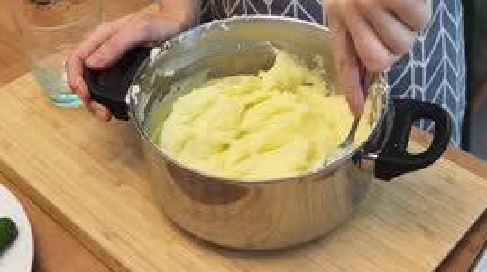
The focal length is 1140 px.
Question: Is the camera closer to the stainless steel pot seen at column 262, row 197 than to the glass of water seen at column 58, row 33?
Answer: Yes

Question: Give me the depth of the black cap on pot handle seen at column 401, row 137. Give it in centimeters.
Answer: 92.6 cm

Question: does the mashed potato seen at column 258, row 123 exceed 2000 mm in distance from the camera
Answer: No

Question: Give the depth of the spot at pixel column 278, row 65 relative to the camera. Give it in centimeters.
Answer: 105.4 cm

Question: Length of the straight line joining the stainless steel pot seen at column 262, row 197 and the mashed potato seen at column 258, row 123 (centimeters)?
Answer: 12.4 cm

